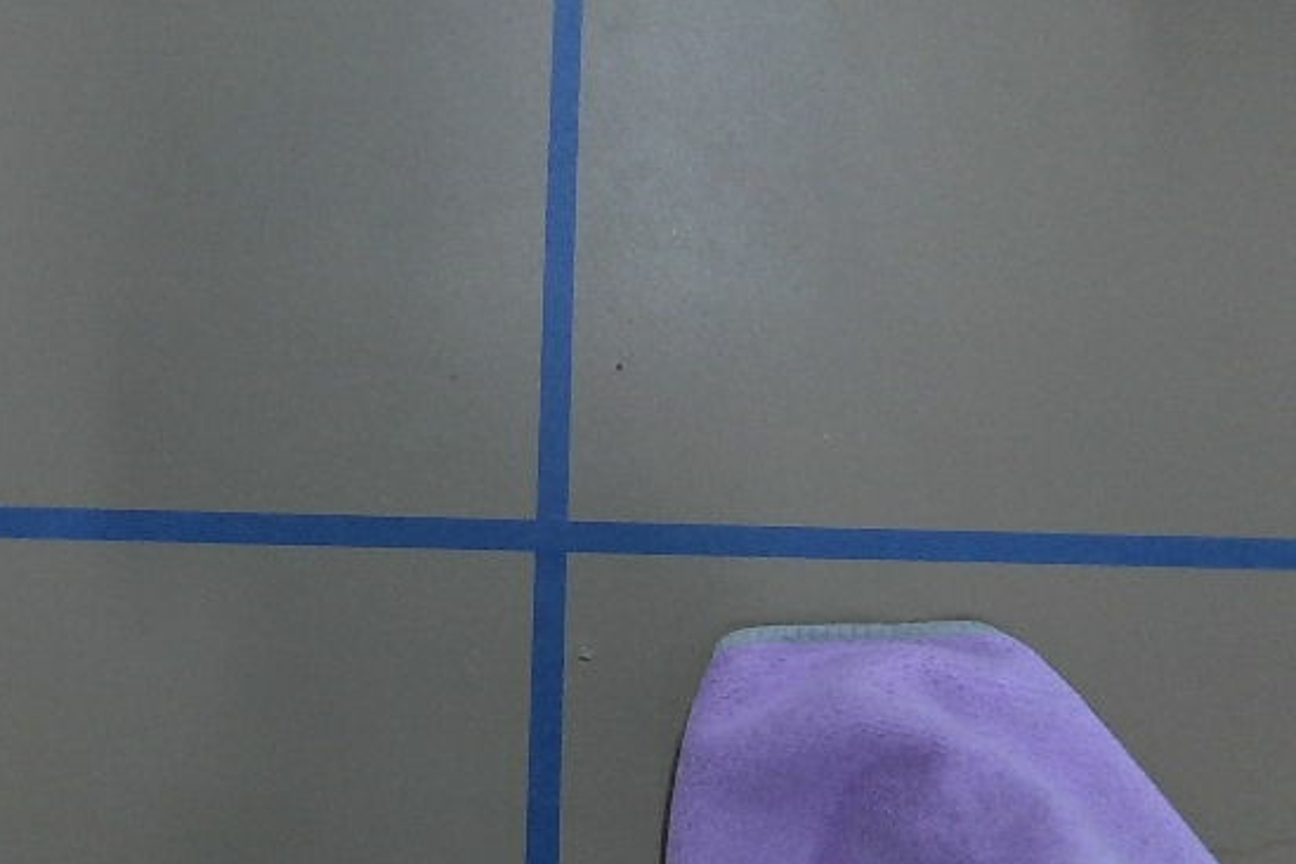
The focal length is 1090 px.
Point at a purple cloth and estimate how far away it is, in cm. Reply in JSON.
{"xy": [910, 820], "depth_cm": 27.6}
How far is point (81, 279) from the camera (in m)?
0.359
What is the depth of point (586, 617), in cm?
34.2
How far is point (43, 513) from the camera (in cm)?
34.3
